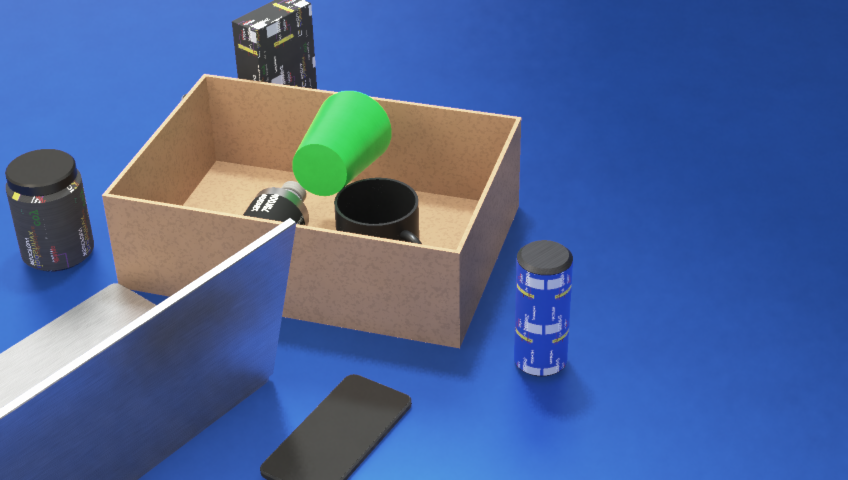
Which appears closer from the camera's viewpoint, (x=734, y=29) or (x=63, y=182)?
(x=63, y=182)

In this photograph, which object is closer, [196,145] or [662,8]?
[196,145]

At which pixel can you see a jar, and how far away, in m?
(49,210), 1.481 m

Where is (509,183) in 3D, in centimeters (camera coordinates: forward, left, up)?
(154.2, -9.4, 6.2)

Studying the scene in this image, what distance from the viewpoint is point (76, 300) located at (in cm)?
149.2

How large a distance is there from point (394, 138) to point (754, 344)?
0.47 metres

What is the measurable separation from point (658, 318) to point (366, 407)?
0.33 m

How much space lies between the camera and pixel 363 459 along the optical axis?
4.232 feet

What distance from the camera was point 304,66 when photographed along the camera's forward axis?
1678 millimetres

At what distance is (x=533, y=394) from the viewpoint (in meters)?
1.36

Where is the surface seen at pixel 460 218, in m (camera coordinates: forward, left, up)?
(1.597, -0.042, 0.024)

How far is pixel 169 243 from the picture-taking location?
1.45 metres

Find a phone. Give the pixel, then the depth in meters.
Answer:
(338, 432), 1.312 meters

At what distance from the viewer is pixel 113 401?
1.16 meters

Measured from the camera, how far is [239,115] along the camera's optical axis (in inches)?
65.08

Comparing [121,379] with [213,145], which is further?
[213,145]

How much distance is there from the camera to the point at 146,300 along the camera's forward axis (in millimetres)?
1471

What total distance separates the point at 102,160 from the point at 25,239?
0.753 feet

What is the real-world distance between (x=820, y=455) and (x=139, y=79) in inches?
40.63
